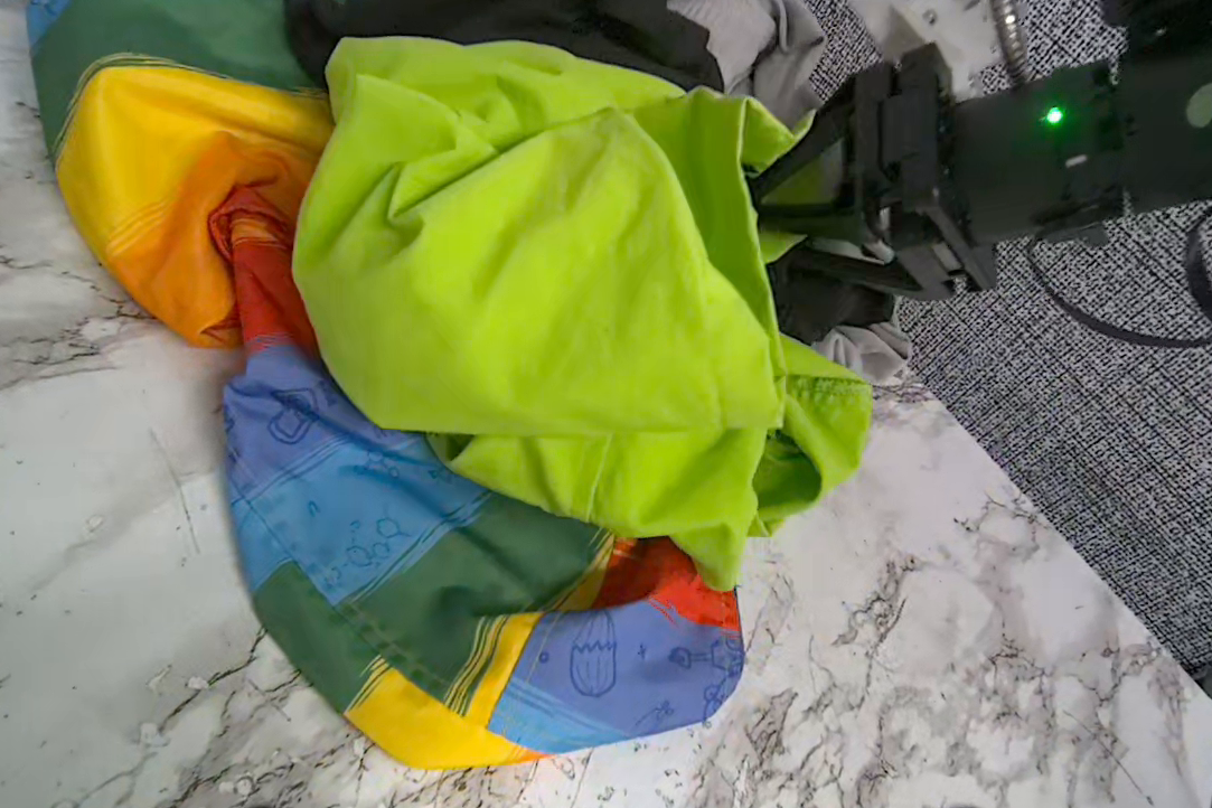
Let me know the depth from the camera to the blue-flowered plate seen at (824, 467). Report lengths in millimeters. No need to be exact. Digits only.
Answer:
not found
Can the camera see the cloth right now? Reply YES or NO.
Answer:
YES
